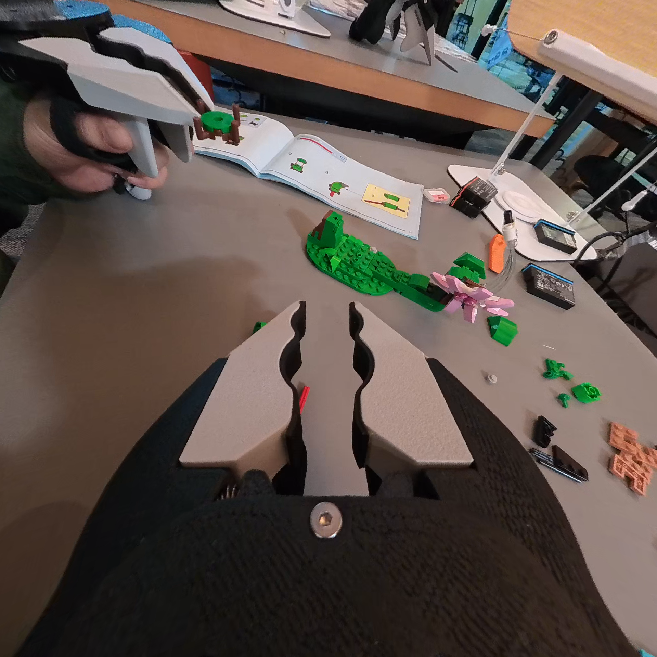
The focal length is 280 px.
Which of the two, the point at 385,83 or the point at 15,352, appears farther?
the point at 385,83

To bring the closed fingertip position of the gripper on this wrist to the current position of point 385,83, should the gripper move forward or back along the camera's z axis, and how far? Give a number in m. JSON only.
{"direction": "forward", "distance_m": 0.263}

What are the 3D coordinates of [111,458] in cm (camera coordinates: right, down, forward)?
(-11.3, 6.7, 14.3)

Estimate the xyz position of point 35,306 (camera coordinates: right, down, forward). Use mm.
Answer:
(-187, -14, 176)

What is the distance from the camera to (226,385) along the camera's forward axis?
0.084 m

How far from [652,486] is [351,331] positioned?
10.99 inches

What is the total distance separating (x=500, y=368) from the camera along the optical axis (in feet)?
0.798

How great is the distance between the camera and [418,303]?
0.860 feet

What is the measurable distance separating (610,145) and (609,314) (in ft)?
8.001

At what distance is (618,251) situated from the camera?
1.124 ft

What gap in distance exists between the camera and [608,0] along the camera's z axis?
0.289 metres

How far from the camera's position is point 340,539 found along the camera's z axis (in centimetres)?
4.8

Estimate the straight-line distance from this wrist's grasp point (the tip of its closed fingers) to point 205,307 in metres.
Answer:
0.105

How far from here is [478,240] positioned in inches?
13.97

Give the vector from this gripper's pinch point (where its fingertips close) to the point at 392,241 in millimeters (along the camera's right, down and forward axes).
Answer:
(72, -83, 155)

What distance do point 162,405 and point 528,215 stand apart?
51.5 cm

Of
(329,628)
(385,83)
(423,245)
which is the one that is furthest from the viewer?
(385,83)

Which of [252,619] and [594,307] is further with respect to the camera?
[594,307]

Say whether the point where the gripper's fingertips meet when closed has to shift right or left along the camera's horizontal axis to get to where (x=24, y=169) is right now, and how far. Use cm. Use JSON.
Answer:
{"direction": "left", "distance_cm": 21.9}

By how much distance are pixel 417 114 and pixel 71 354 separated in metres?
0.589

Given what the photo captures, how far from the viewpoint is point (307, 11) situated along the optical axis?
0.518m

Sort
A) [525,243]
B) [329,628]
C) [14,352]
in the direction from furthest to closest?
[525,243] → [14,352] → [329,628]

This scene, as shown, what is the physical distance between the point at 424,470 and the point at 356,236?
0.886ft

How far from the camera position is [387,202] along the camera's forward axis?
0.352m

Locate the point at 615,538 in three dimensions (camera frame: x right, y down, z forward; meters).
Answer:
(0.191, 0.139, 0.183)

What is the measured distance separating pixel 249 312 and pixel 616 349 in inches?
15.12

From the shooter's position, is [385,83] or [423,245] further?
[385,83]
